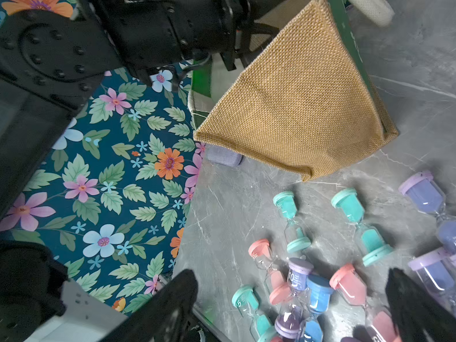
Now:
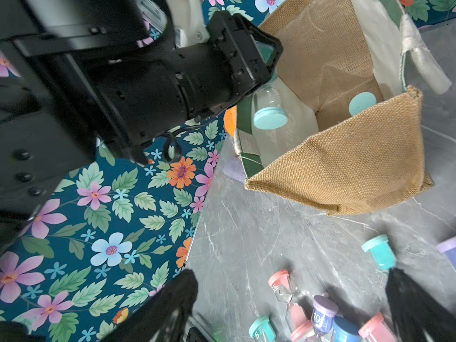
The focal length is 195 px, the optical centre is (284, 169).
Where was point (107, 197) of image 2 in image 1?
[95, 190]
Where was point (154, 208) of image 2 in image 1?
[143, 199]
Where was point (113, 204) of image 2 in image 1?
[102, 197]
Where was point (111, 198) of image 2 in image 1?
[99, 191]
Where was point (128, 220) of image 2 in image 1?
[118, 212]
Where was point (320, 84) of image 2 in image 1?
hidden
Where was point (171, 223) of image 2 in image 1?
[162, 214]
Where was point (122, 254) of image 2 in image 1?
[115, 245]
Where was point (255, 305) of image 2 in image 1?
[240, 279]
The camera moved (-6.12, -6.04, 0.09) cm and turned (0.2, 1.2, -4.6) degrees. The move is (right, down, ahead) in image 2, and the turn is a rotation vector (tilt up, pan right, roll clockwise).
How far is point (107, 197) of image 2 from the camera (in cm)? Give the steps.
Match in image 1: (95, 190)
Lens distortion: small
Corrected for the turn = (95, 190) rotated by (-0.2, -1.2, 4.6) degrees = (86, 175)
Shift in y = 175 − 197 = -22 px
Pixels from centre = 175 − 169 = 6 px
Depth = (focal length × move down − pixels from centre × move ahead) / shift = (195 × (-6.04) − 6 × 0.09) / (-22) = (-1177.8 − 0.54) / (-22) = -1178.34 / (-22) = 53.6 cm
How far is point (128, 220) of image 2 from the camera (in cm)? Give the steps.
Match in image 1: (118, 212)
Lens distortion: small
Corrected for the turn = (118, 212) rotated by (-0.2, -1.2, 4.6) degrees = (108, 200)
Shift in x = 108 − 128 = -20 px
Pixels from centre = 108 − 284 = -176 px
Depth = (focal length × move right − pixels from centre × move ahead) / shift = (195 × (-6.12) − (-176) × 0.09) / (-20) = (-1193.4 − (-15.84)) / (-20) = -1177.56 / (-20) = 58.9 cm
